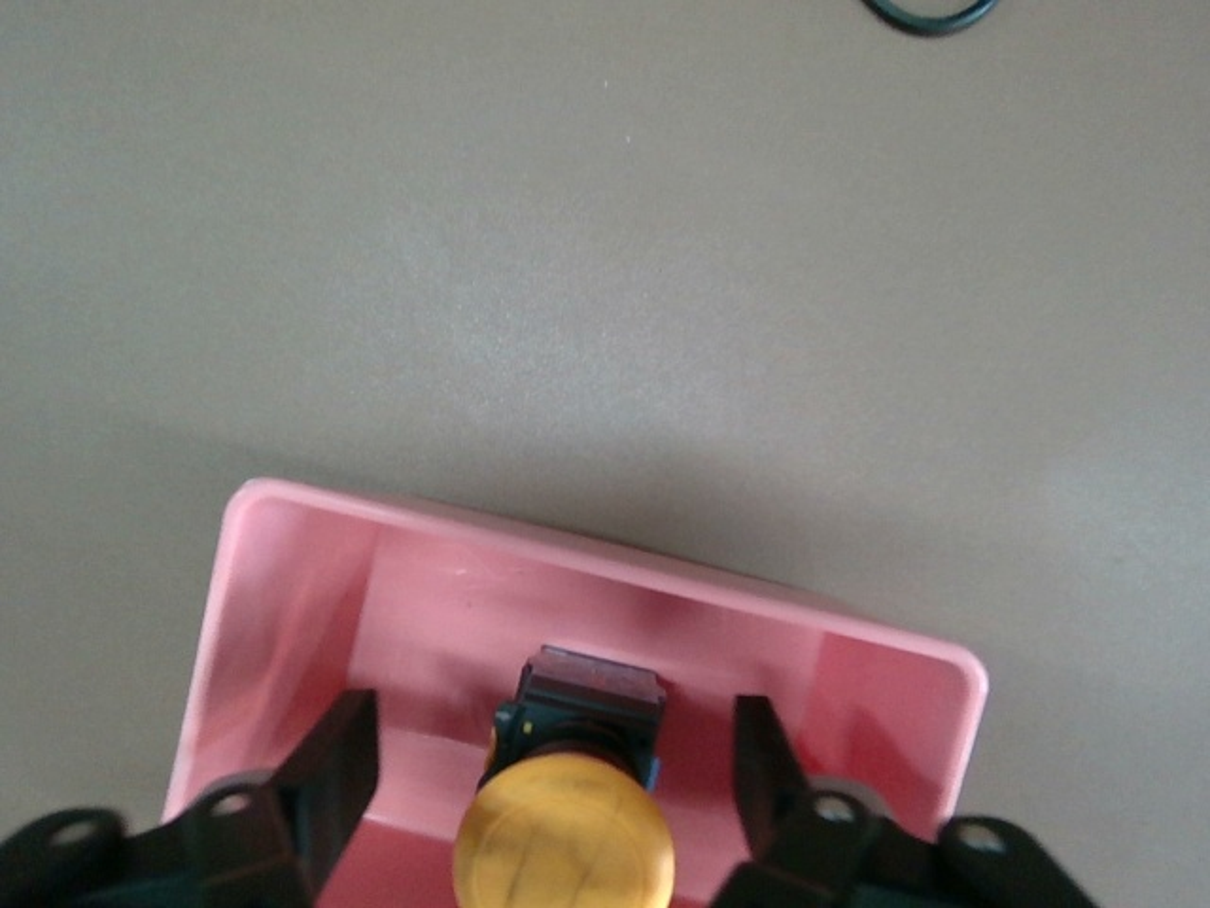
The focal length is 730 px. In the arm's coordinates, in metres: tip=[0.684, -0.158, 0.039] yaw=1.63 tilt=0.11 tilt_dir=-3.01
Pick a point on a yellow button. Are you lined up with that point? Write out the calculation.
Yellow button: pixel (568, 818)
Going straight down, the gripper lands at: (561, 723)
Gap right in the image ≈ 0.004 m
Gap up in the image ≈ -0.001 m
Image right, in the arm's axes = (cos(yaw), sin(yaw)) = (cos(1.63), sin(1.63)) = (-0.059, 0.998)
Image up, in the arm's axes = (-sin(yaw), cos(yaw)) = (-0.998, -0.059)
Move = gap right · image right + gap up · image up = 0.004 · (-0.059, 0.998) + (-0.001) · (-0.998, -0.059) = (0.001, 0.004) m
New position = tip + move = (0.684, -0.158) + (0.001, 0.004) = (0.685, -0.154) m
Length of the move = √(0.001² + 0.004²) = 0.004 m
Lined up (within 0.02 m)? 0.004 < 0.02, so yes
